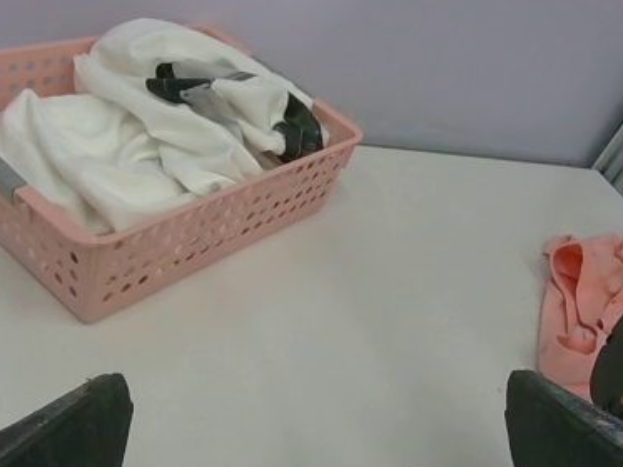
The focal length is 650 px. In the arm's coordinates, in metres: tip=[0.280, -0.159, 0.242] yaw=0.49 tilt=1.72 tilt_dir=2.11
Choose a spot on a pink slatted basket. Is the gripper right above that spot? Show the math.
Pink slatted basket: at (99, 274)
Spot straight below the gripper: below the image
Offset right in the image ≈ -0.084 m
Offset up in the image ≈ 0.212 m
Image right, in the arm's axes = (cos(yaw), sin(yaw)) = (cos(0.49), sin(0.49)) = (0.882, 0.471)
Image up, in the arm's axes = (-sin(yaw), cos(yaw)) = (-0.471, 0.882)
Move = offset right * image right + offset up * image up = -0.084 * (0.882, 0.471) + 0.212 * (-0.471, 0.882) = (-0.174, 0.147) m
Target = tip + move = (0.280, -0.159) + (-0.174, 0.147) = (0.106, -0.012) m
Distance to move = sqrt((-0.174)^2 + 0.147^2) = 0.228 m
Lined up (within 0.02 m)? 0.228 >= 0.02, so no
